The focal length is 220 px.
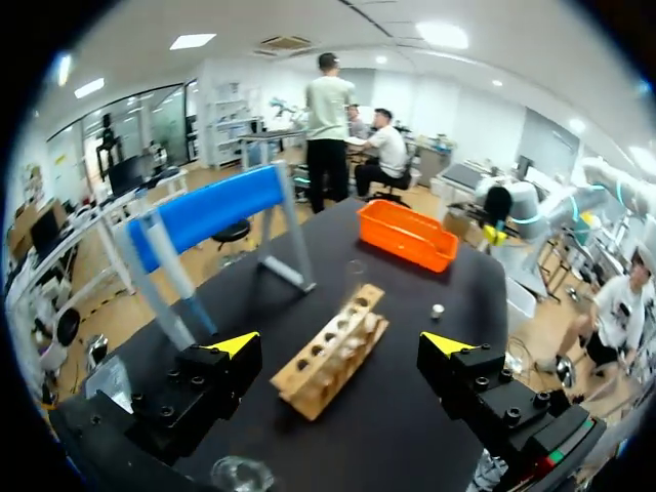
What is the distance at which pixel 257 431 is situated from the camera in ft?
0.773

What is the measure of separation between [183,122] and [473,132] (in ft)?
22.529

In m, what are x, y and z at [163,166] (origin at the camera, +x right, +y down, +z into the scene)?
(-1.506, -0.776, 1.294)

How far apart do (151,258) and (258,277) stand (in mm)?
305

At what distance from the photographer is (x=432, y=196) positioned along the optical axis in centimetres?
330.1

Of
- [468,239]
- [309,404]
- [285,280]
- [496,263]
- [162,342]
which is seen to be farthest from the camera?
[468,239]

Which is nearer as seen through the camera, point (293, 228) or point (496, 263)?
point (293, 228)

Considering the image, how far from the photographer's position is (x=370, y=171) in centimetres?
241.3

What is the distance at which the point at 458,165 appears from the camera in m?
2.267

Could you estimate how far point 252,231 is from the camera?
2.028 meters

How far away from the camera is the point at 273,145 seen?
4.133 metres

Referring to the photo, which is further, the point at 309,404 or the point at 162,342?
the point at 162,342

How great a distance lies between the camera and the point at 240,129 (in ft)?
12.307

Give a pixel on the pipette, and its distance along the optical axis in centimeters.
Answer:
[179, 286], 21.4 centimeters

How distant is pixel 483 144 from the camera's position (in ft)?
11.781

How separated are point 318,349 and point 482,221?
1.383ft

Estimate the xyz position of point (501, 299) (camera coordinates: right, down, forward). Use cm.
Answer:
(48.0, 12.7, 50.1)

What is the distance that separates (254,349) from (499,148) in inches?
216.88
